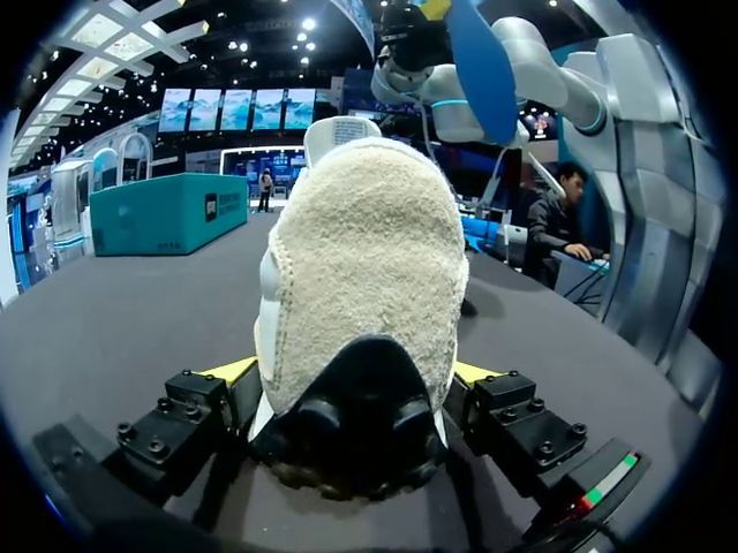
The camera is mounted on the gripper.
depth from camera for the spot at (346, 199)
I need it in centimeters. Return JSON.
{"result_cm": 6.1}
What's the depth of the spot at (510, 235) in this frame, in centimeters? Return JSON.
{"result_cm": 153.4}
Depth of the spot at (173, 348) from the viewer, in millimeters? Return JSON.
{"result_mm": 136}
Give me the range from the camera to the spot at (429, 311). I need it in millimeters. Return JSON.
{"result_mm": 63}
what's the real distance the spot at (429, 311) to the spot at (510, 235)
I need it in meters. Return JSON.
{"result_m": 1.844}
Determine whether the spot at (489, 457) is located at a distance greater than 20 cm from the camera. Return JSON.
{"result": false}
